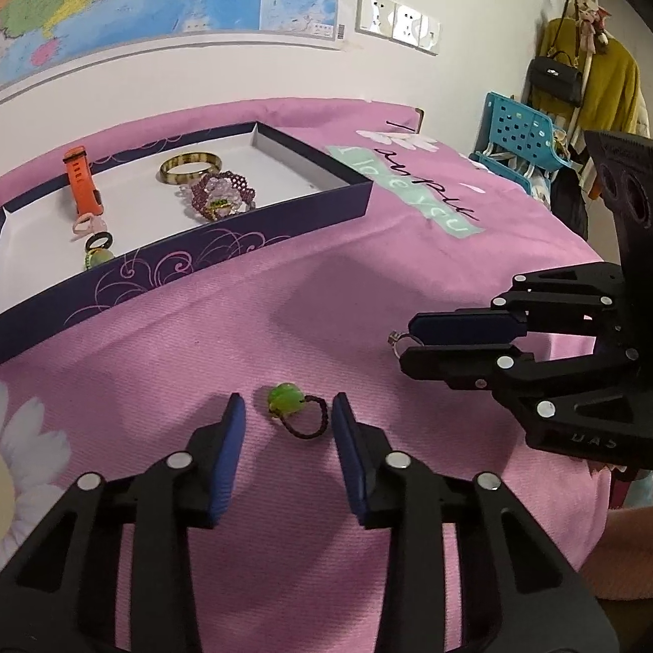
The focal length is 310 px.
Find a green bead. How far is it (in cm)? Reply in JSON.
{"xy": [286, 400], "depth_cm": 12.2}
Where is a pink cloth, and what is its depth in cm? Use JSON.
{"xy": [289, 574], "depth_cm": 8.5}
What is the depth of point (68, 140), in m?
0.25
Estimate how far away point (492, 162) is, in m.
0.70
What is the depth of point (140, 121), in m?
0.29
